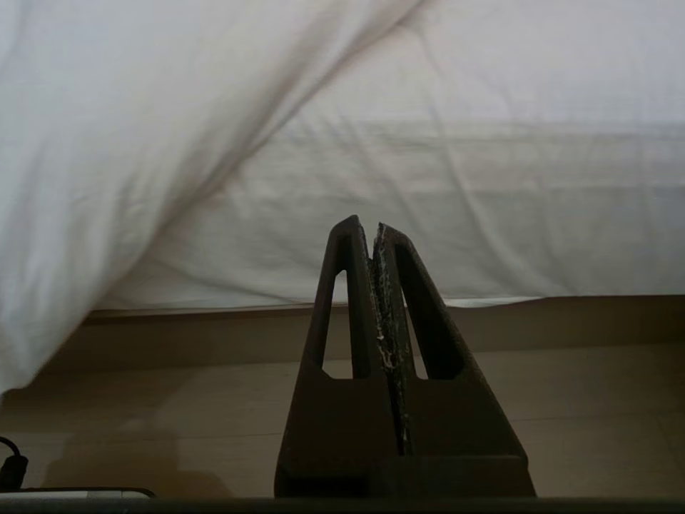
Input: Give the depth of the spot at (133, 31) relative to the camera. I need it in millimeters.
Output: Around 343 millimeters.
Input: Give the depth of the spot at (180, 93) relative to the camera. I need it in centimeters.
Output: Approximately 34.8 centimeters.
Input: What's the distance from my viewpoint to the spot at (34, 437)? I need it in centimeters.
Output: About 76.8 centimeters from the camera.
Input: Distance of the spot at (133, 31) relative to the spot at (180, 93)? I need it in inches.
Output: I'd say 2.2 inches.
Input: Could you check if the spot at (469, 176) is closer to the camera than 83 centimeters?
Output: Yep.
